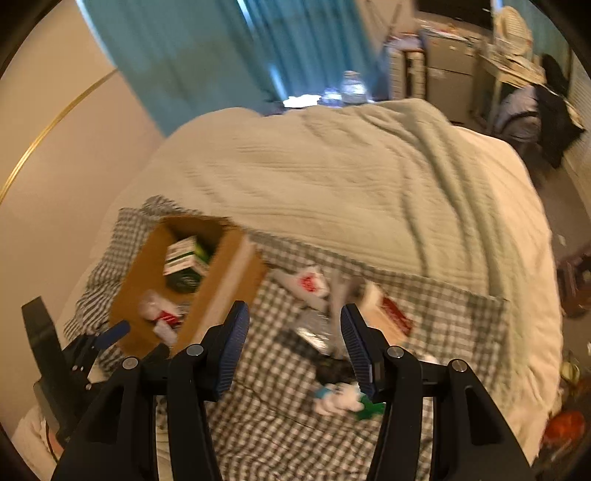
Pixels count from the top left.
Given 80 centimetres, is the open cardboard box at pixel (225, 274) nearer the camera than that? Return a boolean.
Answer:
true
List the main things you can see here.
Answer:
Bed, pale blanket, checkered cloth, cardboard box, small packages, blue curtains, fan, black gripper
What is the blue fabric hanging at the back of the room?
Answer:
Curtains
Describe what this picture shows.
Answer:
Black gripper fingers hover over a bed where an open cardboard box and several small items lie on a checkered cloth, with blue curtains behind.
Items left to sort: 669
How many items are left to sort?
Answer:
669 items
